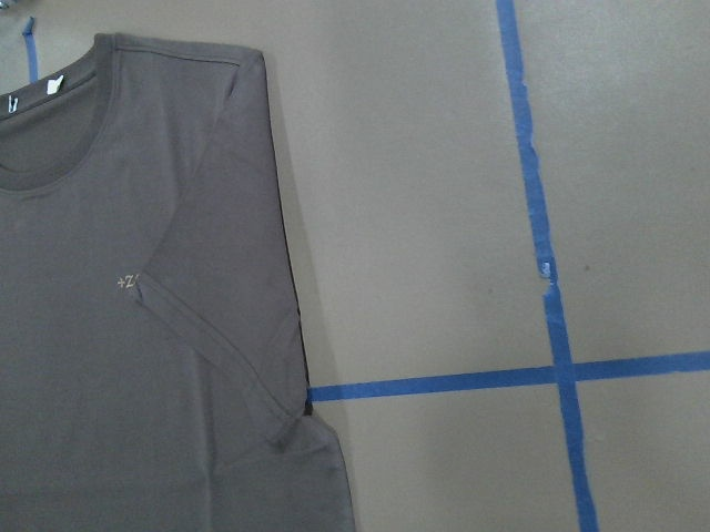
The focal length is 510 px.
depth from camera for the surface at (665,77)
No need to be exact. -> 0.28 meters
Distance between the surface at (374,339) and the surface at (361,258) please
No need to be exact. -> 0.05 meters
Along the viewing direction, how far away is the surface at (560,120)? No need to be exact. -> 0.30 meters
